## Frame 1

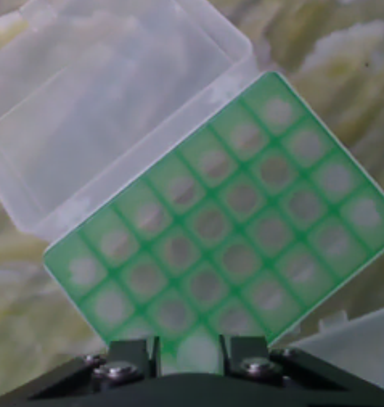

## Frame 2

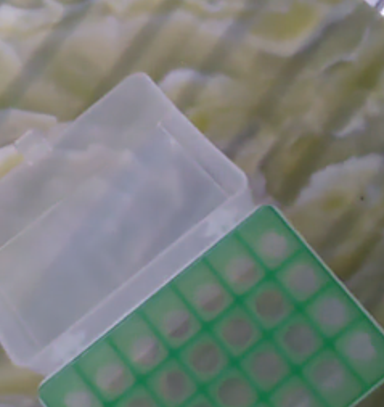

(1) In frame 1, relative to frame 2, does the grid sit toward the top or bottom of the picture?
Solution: Top
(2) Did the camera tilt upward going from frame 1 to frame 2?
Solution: Yes
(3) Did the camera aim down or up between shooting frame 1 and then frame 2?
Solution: Up
